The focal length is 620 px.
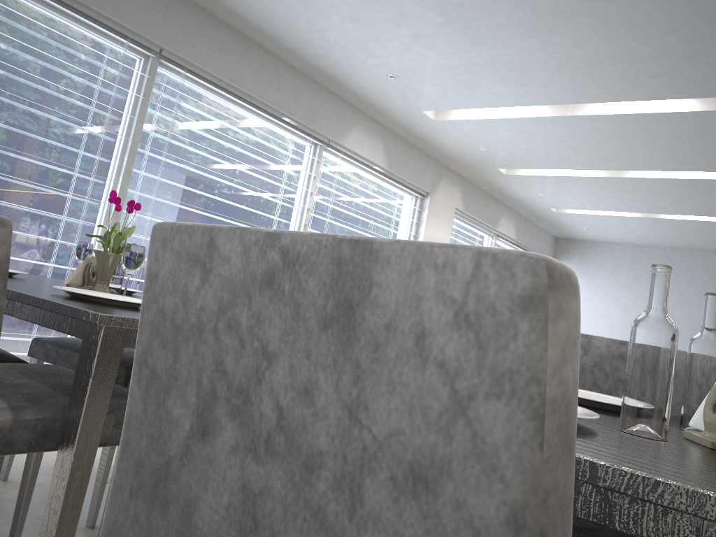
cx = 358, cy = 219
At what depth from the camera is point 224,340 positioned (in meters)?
0.46

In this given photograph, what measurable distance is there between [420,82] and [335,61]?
0.67m

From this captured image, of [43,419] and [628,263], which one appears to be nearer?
[43,419]

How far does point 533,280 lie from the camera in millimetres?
305

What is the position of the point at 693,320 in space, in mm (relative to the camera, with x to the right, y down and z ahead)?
(4775, 1435, 8803)

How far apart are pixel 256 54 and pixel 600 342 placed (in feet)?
12.2

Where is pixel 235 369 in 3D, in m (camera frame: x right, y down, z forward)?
(-0.09, 0.11, 0.44)

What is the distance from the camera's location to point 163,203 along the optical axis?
4165 millimetres

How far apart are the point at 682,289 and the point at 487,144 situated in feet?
16.2

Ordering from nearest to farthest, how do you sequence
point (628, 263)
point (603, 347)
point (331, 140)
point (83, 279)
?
point (603, 347) → point (83, 279) → point (331, 140) → point (628, 263)

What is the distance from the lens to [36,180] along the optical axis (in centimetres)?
347

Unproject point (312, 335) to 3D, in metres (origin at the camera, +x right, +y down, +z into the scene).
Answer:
(-0.03, 0.07, 0.40)

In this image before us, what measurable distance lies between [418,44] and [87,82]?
2.08m

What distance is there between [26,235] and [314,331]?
3555 millimetres

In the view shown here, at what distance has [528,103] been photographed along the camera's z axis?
472cm

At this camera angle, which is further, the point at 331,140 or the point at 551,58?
the point at 331,140

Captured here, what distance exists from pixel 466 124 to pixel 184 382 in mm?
5178

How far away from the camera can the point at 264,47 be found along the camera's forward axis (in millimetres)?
4590

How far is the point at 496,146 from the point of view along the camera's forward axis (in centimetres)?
592

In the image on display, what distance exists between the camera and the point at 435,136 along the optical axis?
5.97 metres

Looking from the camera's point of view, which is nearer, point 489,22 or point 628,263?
point 489,22

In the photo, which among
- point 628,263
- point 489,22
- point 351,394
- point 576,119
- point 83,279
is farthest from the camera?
point 628,263

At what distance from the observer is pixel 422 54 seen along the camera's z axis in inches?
166
